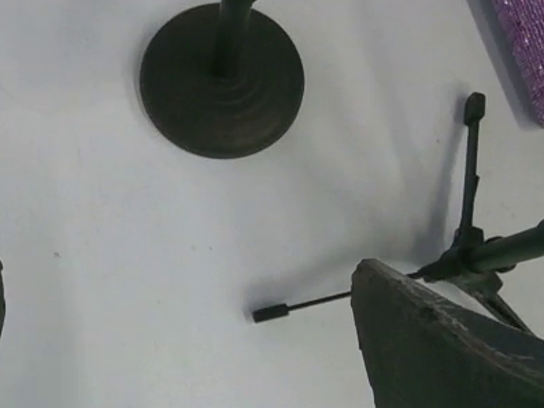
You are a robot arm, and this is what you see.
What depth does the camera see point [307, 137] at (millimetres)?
Close to 403 millimetres.
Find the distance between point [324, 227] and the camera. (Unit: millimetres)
The camera is 389 millimetres from point [324, 227].
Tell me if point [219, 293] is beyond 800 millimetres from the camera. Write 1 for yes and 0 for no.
0
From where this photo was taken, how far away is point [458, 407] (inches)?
3.8 inches, roughly.
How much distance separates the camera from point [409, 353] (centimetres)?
About 11.7 centimetres.
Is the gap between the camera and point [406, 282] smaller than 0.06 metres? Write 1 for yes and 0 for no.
0
